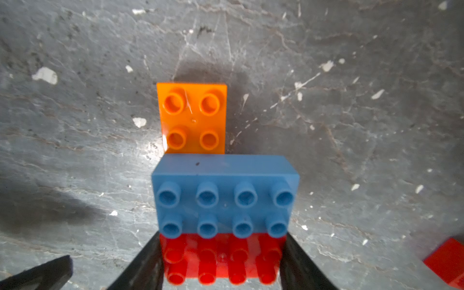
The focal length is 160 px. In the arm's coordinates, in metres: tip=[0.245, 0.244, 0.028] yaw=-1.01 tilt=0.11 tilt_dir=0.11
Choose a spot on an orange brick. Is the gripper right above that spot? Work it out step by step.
Orange brick: pixel (192, 104)
Spot straight below the gripper: (225, 238)
Offset right in the picture ≈ -0.016 m
Offset up in the picture ≈ 0.071 m
Picture right, in the arm's axes = (cos(yaw), sin(yaw)) = (cos(-1.01), sin(-1.01)) = (0.532, -0.847)
Picture up, in the arm's axes = (-sin(yaw), cos(yaw)) = (0.847, 0.532)
Move = offset right × picture right + offset up × picture up = -0.016 × (0.532, -0.847) + 0.071 × (0.847, 0.532) = (0.052, 0.051) m
Goal = tip + move = (0.245, 0.244) + (0.052, 0.051) = (0.297, 0.295) m
Length of the move = √(0.052² + 0.051²) = 0.073 m
Lined up (within 0.02 m)? 0.073 ≥ 0.02, so no
